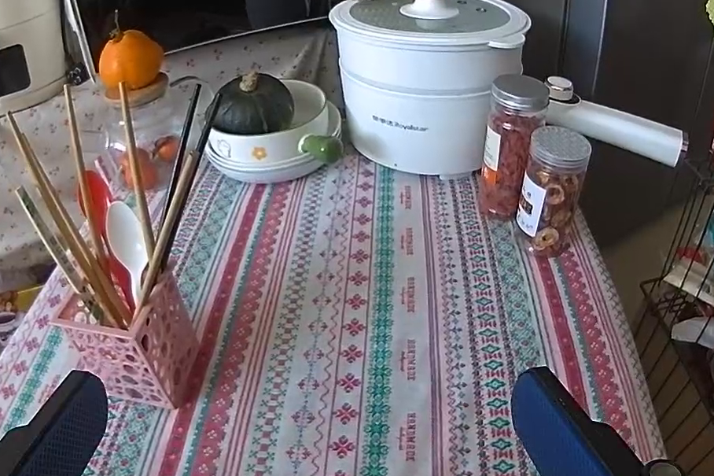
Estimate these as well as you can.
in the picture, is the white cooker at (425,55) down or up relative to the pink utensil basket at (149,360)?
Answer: up
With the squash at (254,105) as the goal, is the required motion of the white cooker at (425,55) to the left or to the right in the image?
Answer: left
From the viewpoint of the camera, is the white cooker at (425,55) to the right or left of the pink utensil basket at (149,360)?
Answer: right
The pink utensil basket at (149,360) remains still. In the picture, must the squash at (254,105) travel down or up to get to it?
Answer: down
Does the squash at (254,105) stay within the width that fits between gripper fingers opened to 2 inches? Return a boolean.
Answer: false
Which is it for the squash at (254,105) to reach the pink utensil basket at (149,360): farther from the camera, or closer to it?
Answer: closer
